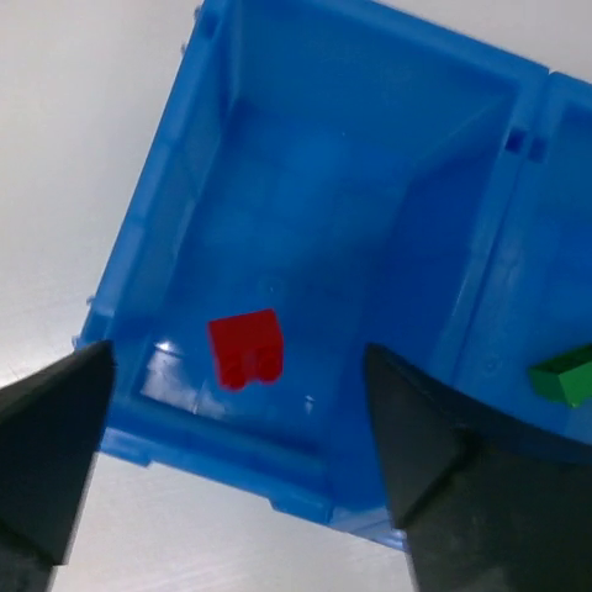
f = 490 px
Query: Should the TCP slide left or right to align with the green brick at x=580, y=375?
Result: right
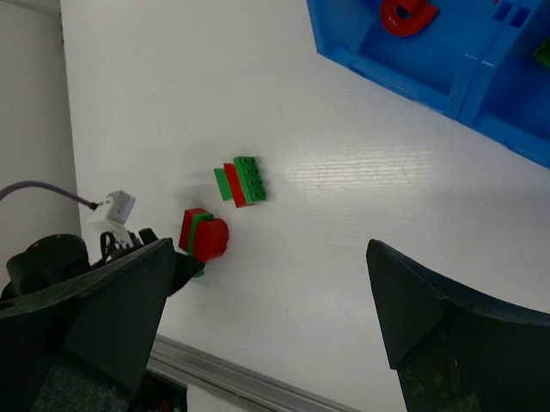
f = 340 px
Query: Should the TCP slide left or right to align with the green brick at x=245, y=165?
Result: left
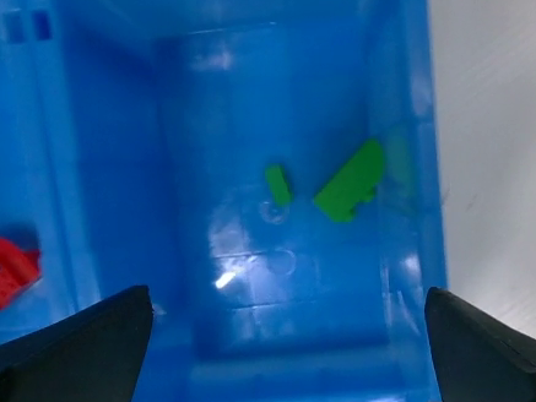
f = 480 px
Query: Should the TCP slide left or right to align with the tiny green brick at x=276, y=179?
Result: left
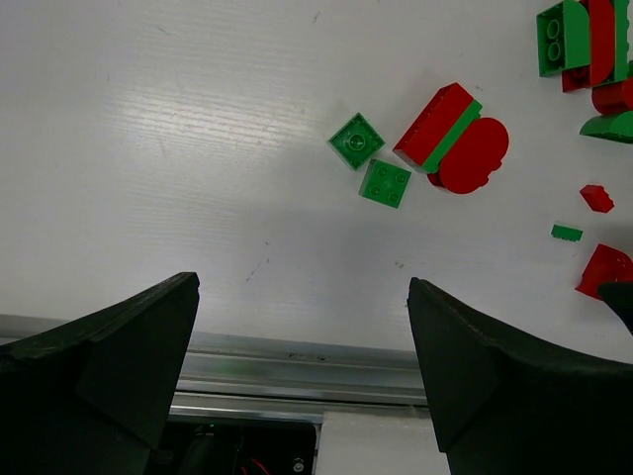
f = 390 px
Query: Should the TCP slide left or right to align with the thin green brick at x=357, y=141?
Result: right
